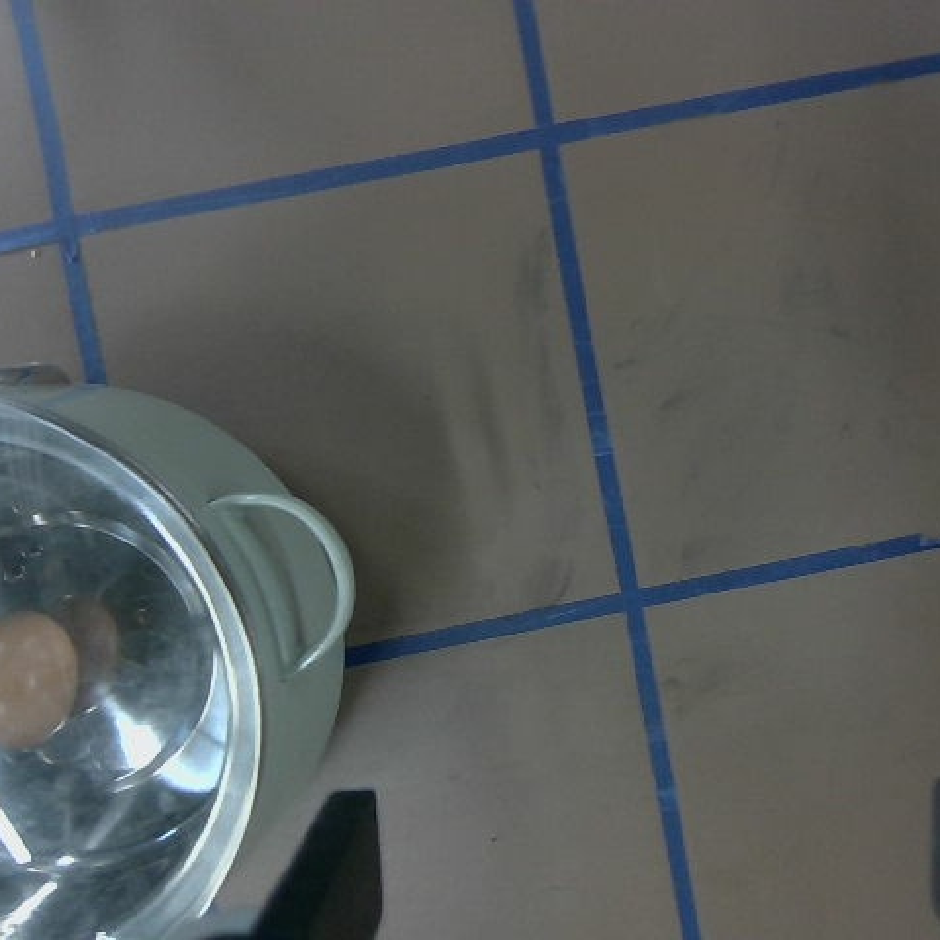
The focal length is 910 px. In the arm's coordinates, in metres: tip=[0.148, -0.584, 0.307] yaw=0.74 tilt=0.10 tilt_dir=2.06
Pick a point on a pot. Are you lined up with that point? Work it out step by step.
Pot: pixel (151, 602)
Going straight down, the gripper lands at: (592, 589)
Gap right in the picture ≈ -0.201 m
Gap up in the picture ≈ 0.002 m
Picture right, in the arm's axes = (cos(yaw), sin(yaw)) = (cos(0.74), sin(0.74)) = (0.738, 0.674)
Picture up, in the arm's axes = (-sin(yaw), cos(yaw)) = (-0.674, 0.738)
Move = gap right × picture right + gap up × picture up = -0.201 × (0.738, 0.674) + 0.002 × (-0.674, 0.738) = (-0.150, -0.134) m
New position = tip + move = (0.148, -0.584) + (-0.150, -0.134) = (-0.002, -0.718) m
Distance to move = √((-0.150)² + (-0.134)²) = 0.201 m
Lined up (within 0.02 m)? 0.201 ≥ 0.02, so no
